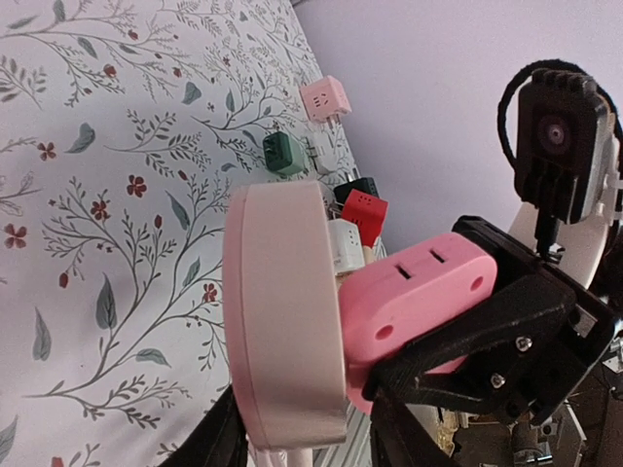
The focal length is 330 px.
How far is the round socket at (282, 321) from the pink plug at (413, 291)?
approximately 1.4 inches
Depth estimate for the round socket at (282, 321), please.
approximately 2.9 inches
From the camera's point of view, is pixel (209, 141) more than 5 inches away?
yes
How much greater is the camera distance to pixel (447, 186) than to the pink plug at (413, 291)?
approximately 23.9 inches
If you measured straight from pixel (209, 141) to pixel (565, 257) with a ruler, what would you get?
approximately 11.1 inches
What's the depth of pixel (274, 388) in this frame?
approximately 2.8 inches
So how much further back is pixel (517, 404) than pixel (286, 334), then?
approximately 1.5 inches
